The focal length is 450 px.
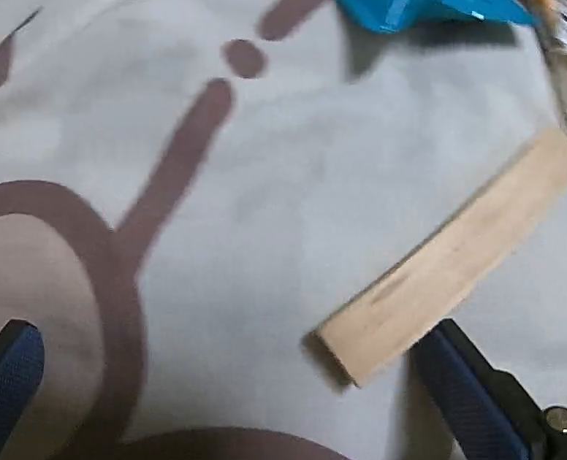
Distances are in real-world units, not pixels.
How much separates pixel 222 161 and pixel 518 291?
0.301 feet

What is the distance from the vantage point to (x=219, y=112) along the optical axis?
12.5 cm

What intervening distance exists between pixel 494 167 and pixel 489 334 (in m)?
0.048

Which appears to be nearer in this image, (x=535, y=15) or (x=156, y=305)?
(x=156, y=305)

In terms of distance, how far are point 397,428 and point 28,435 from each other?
0.325 ft

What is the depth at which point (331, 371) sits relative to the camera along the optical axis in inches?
4.29

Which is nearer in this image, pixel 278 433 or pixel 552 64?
pixel 278 433

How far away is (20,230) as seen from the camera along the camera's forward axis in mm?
117

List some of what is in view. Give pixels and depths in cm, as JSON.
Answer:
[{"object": "wooden block", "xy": [451, 258], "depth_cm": 11.4}]

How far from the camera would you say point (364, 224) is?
0.119 metres

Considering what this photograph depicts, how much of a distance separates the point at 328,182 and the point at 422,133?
33mm

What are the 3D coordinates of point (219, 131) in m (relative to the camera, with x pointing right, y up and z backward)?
(-0.018, 0.028, -0.124)

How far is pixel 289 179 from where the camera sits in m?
0.121

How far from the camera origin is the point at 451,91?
129 mm

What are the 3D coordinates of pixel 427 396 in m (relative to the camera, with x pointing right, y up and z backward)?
(0.038, -0.043, -0.107)

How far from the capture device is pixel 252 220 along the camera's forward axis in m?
0.118

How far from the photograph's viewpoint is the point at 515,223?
0.117 m
